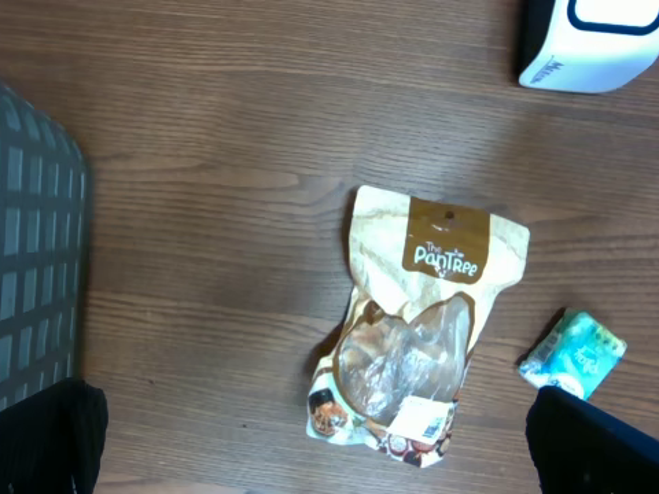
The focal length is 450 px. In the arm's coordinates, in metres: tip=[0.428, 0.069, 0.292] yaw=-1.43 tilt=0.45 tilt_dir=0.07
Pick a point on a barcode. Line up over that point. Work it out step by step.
Barcode: pixel (433, 430)
Where the gripper would land: (299, 283)
Offset right in the image ≈ 0.112 m
Offset up in the image ≈ -0.120 m
Image right, in the arm's axes = (cos(yaw), sin(yaw)) = (cos(-1.43), sin(-1.43)) = (0.140, -0.990)
Image up, in the arm's axes = (-sin(yaw), cos(yaw)) = (0.990, 0.140)
Move = offset right · image right + offset up · image up = 0.112 · (0.140, -0.990) + (-0.120) · (0.990, 0.140) = (-0.103, -0.128) m
New position = tip + move = (0.428, 0.069) + (-0.103, -0.128) = (0.325, -0.059) m
Length of the move = √((-0.103)² + (-0.128)²) = 0.164 m
Lined up already (within 0.02 m)? 0.164 ≥ 0.02, so no
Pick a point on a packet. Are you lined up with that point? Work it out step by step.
Packet: pixel (435, 253)
Where the gripper would land: (299, 283)
Offset right in the image ≈ 0.107 m
Offset up in the image ≈ 0.028 m
Image right, in the arm's axes = (cos(yaw), sin(yaw)) = (cos(-1.43), sin(-1.43)) = (0.140, -0.990)
Image up, in the arm's axes = (-sin(yaw), cos(yaw)) = (0.990, 0.140)
Move = offset right · image right + offset up · image up = 0.107 · (0.140, -0.990) + 0.028 · (0.990, 0.140) = (0.043, -0.102) m
New position = tip + move = (0.428, 0.069) + (0.043, -0.102) = (0.471, -0.033) m
Length of the move = √(0.043² + (-0.102)²) = 0.111 m
Lined up (within 0.02 m)? 0.111 ≥ 0.02, so no
